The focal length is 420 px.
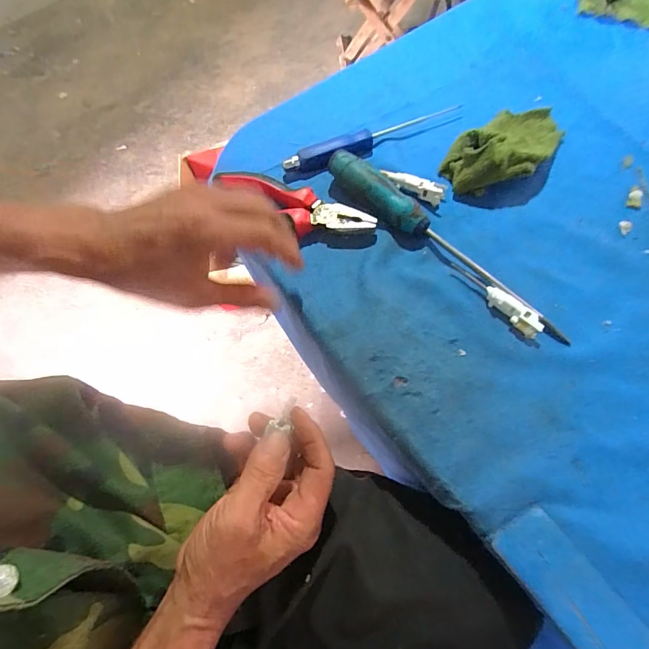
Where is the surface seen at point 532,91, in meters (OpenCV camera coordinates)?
(0.220, -0.247, 0.441)

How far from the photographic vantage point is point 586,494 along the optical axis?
28.3cm

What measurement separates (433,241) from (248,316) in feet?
2.510

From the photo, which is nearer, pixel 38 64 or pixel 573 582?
pixel 573 582

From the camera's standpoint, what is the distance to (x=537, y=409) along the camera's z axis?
0.308m

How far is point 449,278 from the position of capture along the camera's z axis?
1.158 ft

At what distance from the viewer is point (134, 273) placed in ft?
0.900

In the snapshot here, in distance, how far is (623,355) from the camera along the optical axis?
12.53 inches

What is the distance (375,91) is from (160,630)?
19.85 inches

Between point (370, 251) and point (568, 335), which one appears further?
point (370, 251)

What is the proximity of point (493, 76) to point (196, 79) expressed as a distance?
4.446 feet

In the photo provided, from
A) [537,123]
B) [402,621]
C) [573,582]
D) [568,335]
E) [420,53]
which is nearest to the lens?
[573,582]

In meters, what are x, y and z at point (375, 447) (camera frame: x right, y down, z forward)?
(0.044, 0.107, 0.361)

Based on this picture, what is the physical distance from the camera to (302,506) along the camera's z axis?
28.5cm

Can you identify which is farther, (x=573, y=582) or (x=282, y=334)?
(x=282, y=334)

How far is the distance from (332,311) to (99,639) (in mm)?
275

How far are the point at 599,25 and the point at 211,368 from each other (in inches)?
37.20

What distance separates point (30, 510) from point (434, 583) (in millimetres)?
278

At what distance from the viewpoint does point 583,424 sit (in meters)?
0.302

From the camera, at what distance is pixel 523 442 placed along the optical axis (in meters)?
0.300

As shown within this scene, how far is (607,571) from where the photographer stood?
0.858 feet

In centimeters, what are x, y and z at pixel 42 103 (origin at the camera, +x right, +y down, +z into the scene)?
(-103.2, -80.7, 152.4)

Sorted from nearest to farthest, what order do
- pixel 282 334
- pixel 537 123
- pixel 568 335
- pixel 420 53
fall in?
pixel 568 335 → pixel 537 123 → pixel 420 53 → pixel 282 334
